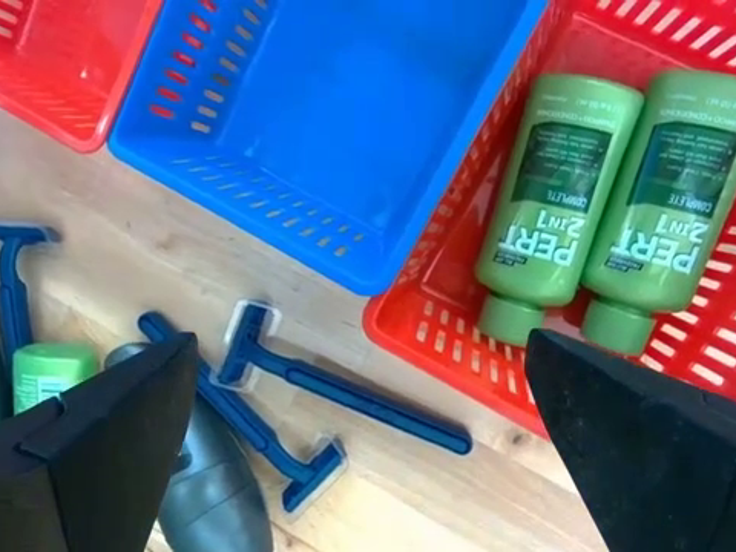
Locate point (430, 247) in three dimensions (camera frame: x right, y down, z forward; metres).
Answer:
(0.024, -0.011, 0.201)

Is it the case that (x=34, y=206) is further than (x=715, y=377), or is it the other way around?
(x=34, y=206)

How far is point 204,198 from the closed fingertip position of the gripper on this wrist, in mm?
90

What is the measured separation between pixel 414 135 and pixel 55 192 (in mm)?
176

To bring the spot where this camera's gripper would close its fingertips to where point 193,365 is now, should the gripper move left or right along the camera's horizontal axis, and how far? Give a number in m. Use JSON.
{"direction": "left", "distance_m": 0.039}

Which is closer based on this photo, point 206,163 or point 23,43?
point 206,163

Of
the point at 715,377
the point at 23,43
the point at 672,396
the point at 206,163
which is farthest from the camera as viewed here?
the point at 23,43

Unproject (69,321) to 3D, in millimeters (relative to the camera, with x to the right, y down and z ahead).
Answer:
(-152, 23, 243)

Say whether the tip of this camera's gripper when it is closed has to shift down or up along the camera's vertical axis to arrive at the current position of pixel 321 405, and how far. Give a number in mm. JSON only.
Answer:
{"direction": "down", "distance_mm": 41}

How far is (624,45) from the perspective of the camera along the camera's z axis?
0.19 meters

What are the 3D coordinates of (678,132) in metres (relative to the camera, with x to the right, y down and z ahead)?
(0.102, -0.047, 0.171)

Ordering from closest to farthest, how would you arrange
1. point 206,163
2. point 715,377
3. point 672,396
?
1. point 672,396
2. point 715,377
3. point 206,163

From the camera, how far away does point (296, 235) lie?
171 millimetres

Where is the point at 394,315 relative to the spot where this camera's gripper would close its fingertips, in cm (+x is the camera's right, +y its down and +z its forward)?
(0.7, -0.5, 6.9)

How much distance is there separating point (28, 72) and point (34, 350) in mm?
127

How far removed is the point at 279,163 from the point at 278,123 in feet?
0.06

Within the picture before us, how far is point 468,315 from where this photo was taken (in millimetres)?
213

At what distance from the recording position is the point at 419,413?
8.69 inches

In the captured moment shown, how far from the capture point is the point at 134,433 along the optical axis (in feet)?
0.25

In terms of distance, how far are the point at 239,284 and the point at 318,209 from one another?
0.05m

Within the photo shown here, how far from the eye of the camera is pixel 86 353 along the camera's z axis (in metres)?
0.23

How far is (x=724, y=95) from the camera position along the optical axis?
6.61 inches

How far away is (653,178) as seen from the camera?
0.17m

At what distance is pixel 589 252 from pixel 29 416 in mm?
178

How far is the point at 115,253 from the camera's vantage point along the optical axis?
0.23m

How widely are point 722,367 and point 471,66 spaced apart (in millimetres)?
136
